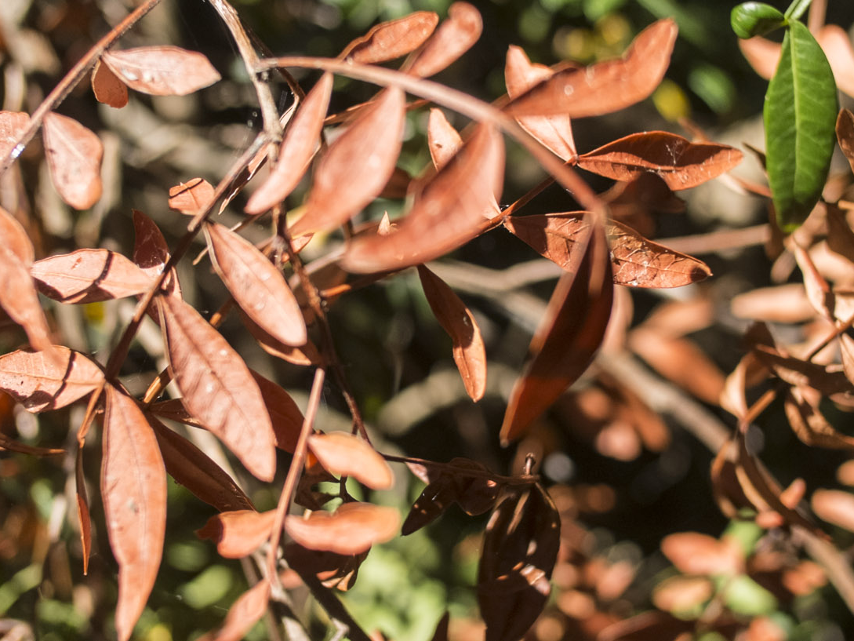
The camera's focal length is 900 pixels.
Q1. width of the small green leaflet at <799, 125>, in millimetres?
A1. Best guess: 13 millimetres.

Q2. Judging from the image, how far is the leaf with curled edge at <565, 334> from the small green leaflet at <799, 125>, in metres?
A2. 0.085 metres

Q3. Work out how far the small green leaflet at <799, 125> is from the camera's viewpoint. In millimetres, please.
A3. Maybe 171 millimetres.

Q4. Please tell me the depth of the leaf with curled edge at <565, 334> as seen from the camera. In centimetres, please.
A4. Around 11.6 centimetres.

